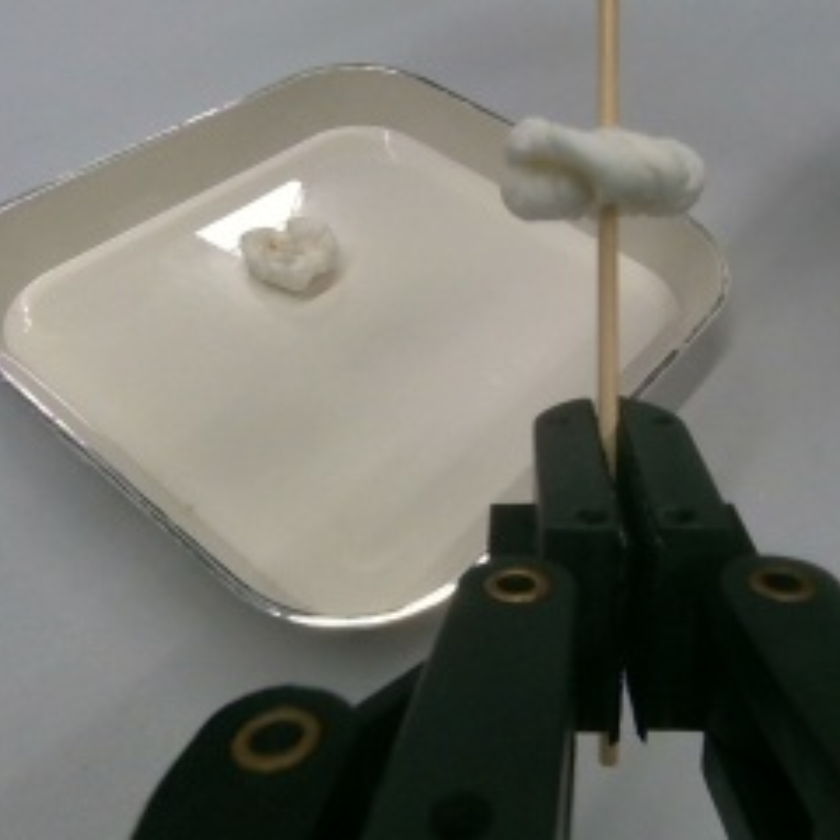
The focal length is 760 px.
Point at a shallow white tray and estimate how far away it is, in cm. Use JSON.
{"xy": [306, 425], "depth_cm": 17.4}
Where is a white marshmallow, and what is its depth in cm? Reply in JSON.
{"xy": [288, 253], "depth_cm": 19.5}
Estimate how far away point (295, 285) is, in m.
0.194
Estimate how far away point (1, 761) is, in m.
0.127
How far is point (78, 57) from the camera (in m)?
0.262
